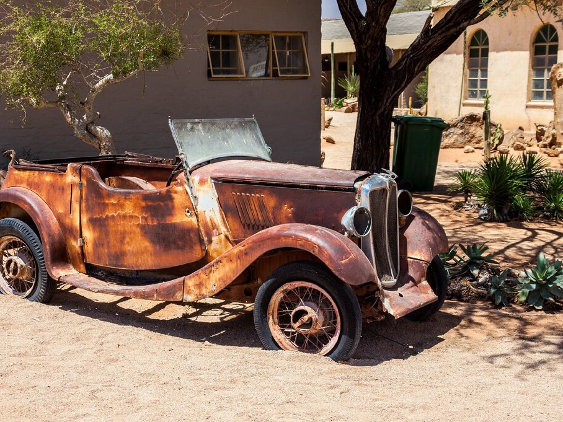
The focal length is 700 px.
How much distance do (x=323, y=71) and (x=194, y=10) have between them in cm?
1954

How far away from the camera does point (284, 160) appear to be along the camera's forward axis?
1185cm

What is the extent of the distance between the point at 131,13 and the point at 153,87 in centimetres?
260

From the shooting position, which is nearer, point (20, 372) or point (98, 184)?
point (20, 372)

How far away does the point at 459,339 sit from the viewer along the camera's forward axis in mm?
5031

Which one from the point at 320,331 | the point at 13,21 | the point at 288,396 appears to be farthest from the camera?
the point at 13,21

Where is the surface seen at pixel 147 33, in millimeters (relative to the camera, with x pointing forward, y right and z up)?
(7809, -1488, 1973)

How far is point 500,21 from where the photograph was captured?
18.5 metres

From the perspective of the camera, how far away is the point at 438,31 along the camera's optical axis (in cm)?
888

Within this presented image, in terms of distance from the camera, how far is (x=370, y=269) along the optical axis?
13.9 feet

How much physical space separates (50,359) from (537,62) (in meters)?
16.4

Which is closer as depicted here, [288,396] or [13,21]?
[288,396]

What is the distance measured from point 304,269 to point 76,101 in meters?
6.32

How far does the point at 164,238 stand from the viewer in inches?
199

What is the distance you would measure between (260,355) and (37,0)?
6.95 meters

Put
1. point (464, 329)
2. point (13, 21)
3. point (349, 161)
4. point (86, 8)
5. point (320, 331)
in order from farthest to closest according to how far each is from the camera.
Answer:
point (349, 161), point (86, 8), point (13, 21), point (464, 329), point (320, 331)

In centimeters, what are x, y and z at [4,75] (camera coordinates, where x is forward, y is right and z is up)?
(771, -307, 150)

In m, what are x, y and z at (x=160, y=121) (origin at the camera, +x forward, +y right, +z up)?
(10.59, -1.82, 1.35)

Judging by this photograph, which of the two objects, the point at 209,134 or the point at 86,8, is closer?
the point at 209,134

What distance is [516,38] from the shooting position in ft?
59.5

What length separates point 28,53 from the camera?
7429 mm

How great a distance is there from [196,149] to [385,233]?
4.97ft

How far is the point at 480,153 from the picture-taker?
15.9 metres
